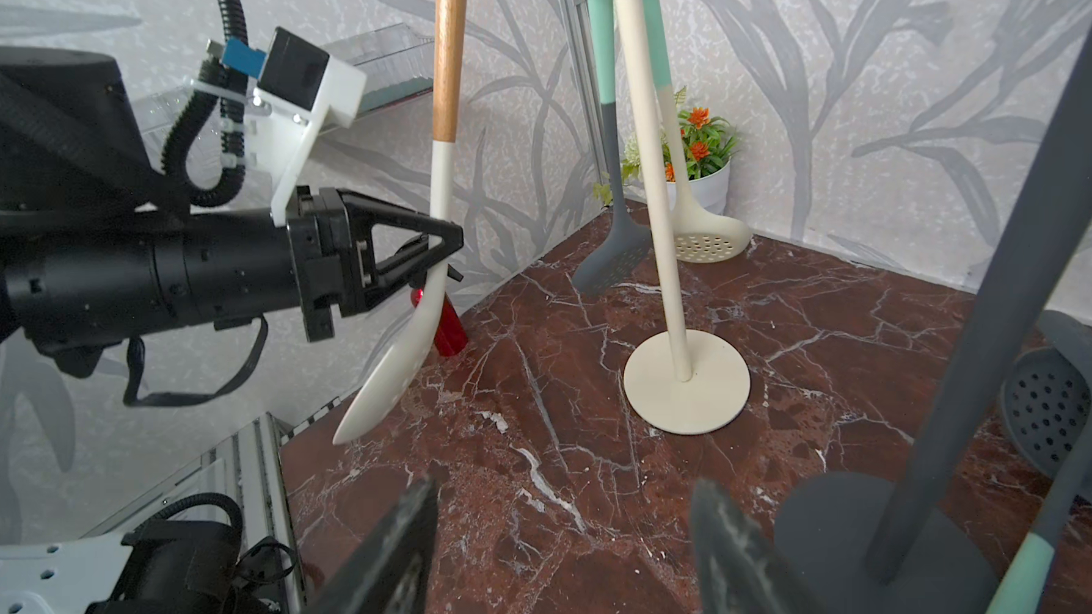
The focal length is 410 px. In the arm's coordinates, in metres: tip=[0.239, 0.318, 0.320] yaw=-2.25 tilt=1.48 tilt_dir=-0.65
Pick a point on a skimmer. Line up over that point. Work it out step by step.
Skimmer: at (447, 52)
Where the gripper would land: below the image
Error right in the image ~ -0.054 m
Error up in the image ~ 0.230 m
Image right, in the arm's axes = (cos(yaw), sin(yaw)) = (cos(-2.25), sin(-2.25)) = (-0.628, -0.778)
Image up, in the arm's axes = (-sin(yaw), cos(yaw)) = (0.778, -0.628)
Move = error right * image right + error up * image up = -0.054 * (-0.628, -0.778) + 0.230 * (0.778, -0.628) = (0.213, -0.102) m
New position = tip + move = (0.239, 0.318) + (0.213, -0.102) = (0.452, 0.216) m
Length of the move = sqrt(0.213**2 + (-0.102)**2) = 0.236 m
Lined up before moving (within 0.02 m)? 0.236 >= 0.02, so no
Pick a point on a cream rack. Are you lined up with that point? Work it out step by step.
Cream rack: at (653, 147)
Where the gripper would land: below the image
Error right in the image ~ 0.067 m
Error up in the image ~ 0.278 m
Image right, in the arm's axes = (cos(yaw), sin(yaw)) = (cos(-2.25), sin(-2.25)) = (-0.628, -0.778)
Image up, in the arm's axes = (-sin(yaw), cos(yaw)) = (0.778, -0.628)
Move = error right * image right + error up * image up = 0.067 * (-0.628, -0.778) + 0.278 * (0.778, -0.628) = (0.174, -0.227) m
New position = tip + move = (0.239, 0.318) + (0.174, -0.227) = (0.413, 0.091) m
Length of the move = sqrt(0.174**2 + (-0.227)**2) = 0.286 m
Lined up (within 0.02 m)? 0.286 >= 0.02, so no
